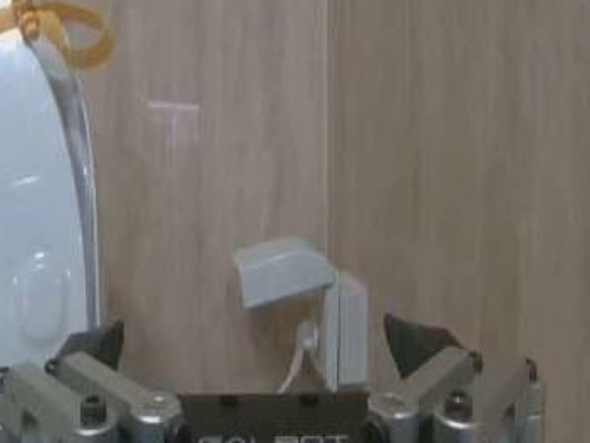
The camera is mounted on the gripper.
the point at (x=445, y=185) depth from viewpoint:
51 cm.
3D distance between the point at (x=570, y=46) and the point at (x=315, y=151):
43 cm.
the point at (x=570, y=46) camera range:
35 cm.
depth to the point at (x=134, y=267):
70 cm.
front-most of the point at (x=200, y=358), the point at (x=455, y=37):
The point at (x=455, y=37).
